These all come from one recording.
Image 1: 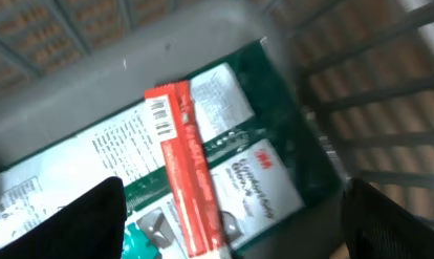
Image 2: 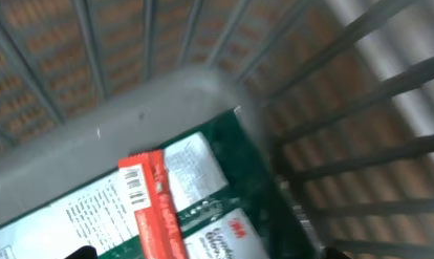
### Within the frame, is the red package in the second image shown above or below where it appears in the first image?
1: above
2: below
2

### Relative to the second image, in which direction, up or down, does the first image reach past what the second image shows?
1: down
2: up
1

